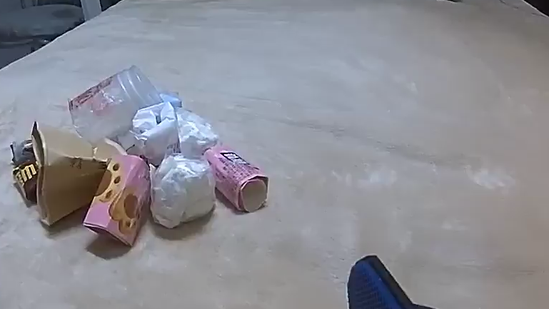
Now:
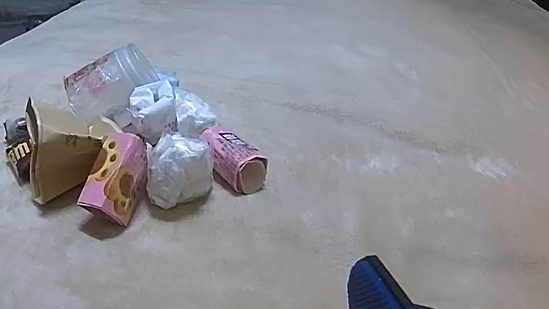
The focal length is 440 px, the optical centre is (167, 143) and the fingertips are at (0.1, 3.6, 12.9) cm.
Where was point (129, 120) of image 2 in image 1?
[132, 142]
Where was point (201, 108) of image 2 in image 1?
[203, 128]
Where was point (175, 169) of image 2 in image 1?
[177, 190]
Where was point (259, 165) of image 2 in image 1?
[260, 184]
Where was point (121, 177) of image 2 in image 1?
[125, 198]
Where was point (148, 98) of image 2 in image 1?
[150, 120]
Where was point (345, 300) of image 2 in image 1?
[344, 305]
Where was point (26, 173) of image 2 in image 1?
[32, 194]
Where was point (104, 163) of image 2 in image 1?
[109, 184]
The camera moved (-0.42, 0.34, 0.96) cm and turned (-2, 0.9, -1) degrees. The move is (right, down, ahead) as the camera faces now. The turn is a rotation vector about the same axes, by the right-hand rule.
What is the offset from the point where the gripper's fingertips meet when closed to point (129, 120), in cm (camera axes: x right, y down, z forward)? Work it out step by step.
In image 1: (132, 142)
Lens distortion: small
Without the rotation = (132, 142) rotated by (2, -0.9, 1) degrees = (125, 126)
Disparity in y = 126 - 120 = 6 px, too small to triangulate
Estimated depth ≈ 33.3 cm
Right of the camera = (x - centre x) * depth / focal length = (129 - 167) * 33.3 / 440 = -2.9 cm
Down from the camera = (y - centre y) * depth / focal length = (120 - 143) * 33.3 / 440 = -1.7 cm
Offset = (right, down, depth) - fingertips = (-2.9, -1.7, 33.3) - (0.1, 3.6, 12.9) = (-3.0, -5.3, 20.4) cm
Would the fingertips close on that exact spot? no
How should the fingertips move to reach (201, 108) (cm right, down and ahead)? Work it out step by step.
In image 1: (203, 128)
Lens distortion: small
Without the rotation = (203, 128) rotated by (2, -0.9, 1) degrees = (196, 113)
Disparity in x = 196 - 201 = -5 px, too small to triangulate
Estimated depth ≈ 38.7 cm
Right of the camera = (x - centre x) * depth / focal length = (201 - 167) * 38.7 / 440 = 3.0 cm
Down from the camera = (y - centre y) * depth / focal length = (108 - 143) * 38.7 / 440 = -3.1 cm
Offset = (right, down, depth) - fingertips = (3.0, -3.1, 38.7) - (0.1, 3.6, 12.9) = (2.9, -6.7, 25.8) cm
Would the fingertips close on that exact spot? no
